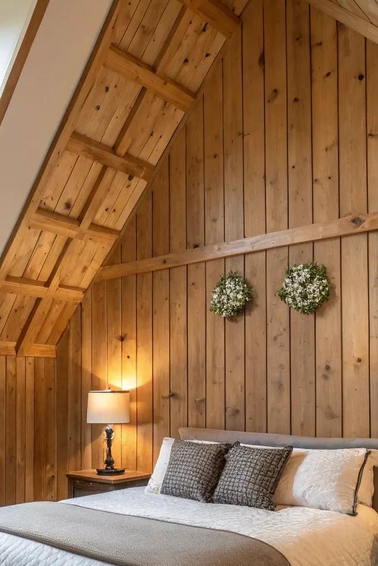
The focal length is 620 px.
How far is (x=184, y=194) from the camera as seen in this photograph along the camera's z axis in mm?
4677

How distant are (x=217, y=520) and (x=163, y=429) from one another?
5.73 feet

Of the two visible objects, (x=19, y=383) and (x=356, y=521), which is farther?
(x=19, y=383)

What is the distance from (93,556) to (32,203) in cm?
264

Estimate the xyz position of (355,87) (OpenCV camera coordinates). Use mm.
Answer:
(989, -1151, 3910)

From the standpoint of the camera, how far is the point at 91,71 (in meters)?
3.92

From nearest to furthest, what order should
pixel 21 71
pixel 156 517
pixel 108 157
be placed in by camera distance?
pixel 156 517 → pixel 21 71 → pixel 108 157

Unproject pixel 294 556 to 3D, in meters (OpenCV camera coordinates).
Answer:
(0.42, 1.10, 2.40)

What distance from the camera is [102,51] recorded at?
12.8 ft

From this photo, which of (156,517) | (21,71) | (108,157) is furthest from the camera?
(108,157)

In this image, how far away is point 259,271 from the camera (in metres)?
4.18

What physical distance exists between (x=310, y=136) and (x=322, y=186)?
0.34 metres

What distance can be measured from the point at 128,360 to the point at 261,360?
1.21m

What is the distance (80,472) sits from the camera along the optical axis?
460cm

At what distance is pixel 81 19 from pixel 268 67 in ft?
4.31

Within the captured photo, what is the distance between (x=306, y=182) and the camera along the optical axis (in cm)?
405

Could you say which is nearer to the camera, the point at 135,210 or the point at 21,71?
the point at 21,71

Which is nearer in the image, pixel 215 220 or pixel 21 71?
pixel 21 71

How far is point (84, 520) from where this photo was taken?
105 inches

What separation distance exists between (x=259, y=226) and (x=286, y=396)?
1.15m

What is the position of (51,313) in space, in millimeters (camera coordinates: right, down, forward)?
(-1137, 254, 5072)

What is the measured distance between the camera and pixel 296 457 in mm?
3418

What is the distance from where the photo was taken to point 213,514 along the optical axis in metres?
2.97
